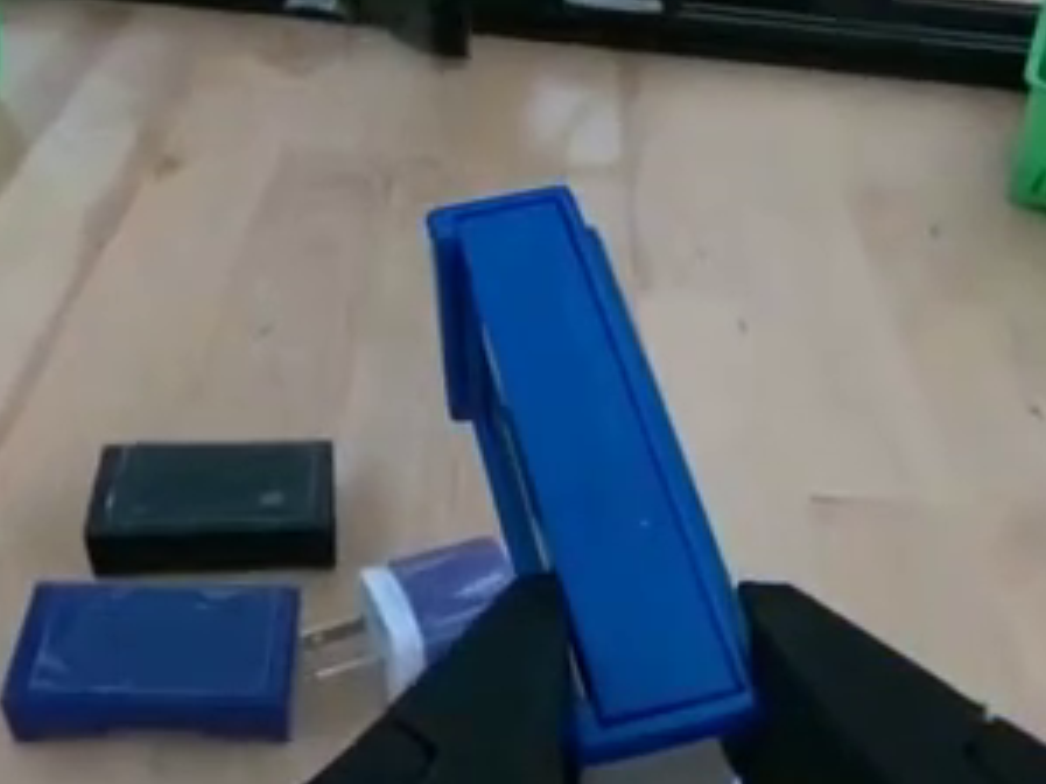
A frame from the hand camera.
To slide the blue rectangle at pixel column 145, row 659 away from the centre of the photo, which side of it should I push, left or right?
right

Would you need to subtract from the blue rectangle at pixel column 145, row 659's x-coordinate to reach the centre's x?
no

